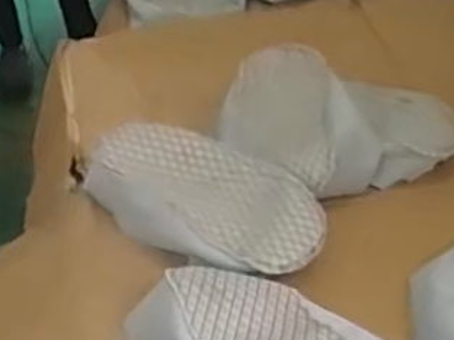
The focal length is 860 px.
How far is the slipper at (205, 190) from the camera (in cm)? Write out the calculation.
Edge pixels: (87, 163), (325, 238)
Actual span across the line of sight: about 32.2 cm
Span in pixels = sqrt((325 - 87)^2 + (238 - 163)^2) = 250 px
Depth = focal length * actual span / span in pixels = 860 * 32.2 / 250 = 110.8 cm
